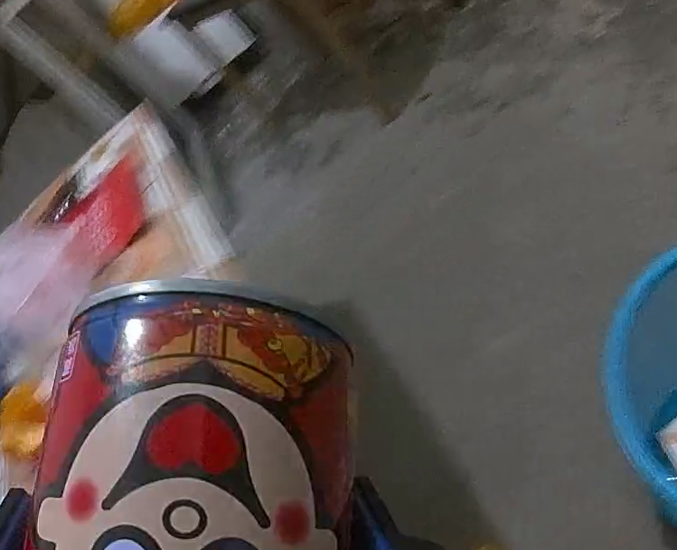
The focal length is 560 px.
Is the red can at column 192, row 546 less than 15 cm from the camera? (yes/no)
Yes.
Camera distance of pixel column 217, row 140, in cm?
159.8
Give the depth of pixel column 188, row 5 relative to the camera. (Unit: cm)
109.6
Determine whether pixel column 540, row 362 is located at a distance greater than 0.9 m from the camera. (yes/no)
No.
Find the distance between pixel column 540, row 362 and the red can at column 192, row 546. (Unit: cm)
69.6
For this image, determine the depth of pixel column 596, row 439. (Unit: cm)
59.9
